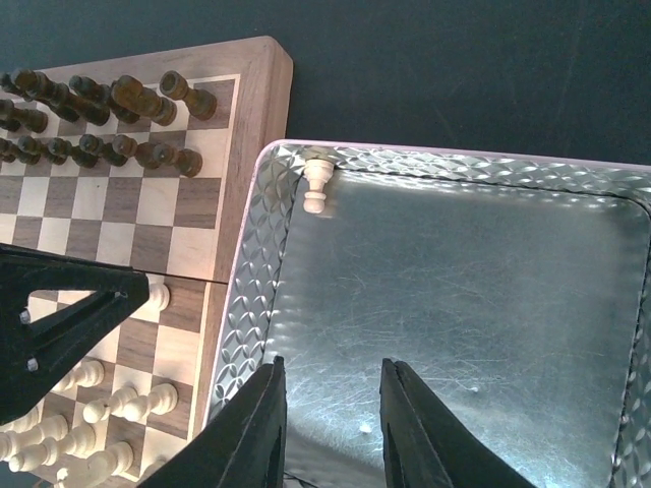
Operator: Tell me whether the board at (166, 224) or the shallow rectangular tin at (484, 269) is closer to the end effector's fingertips.
Robot: The shallow rectangular tin
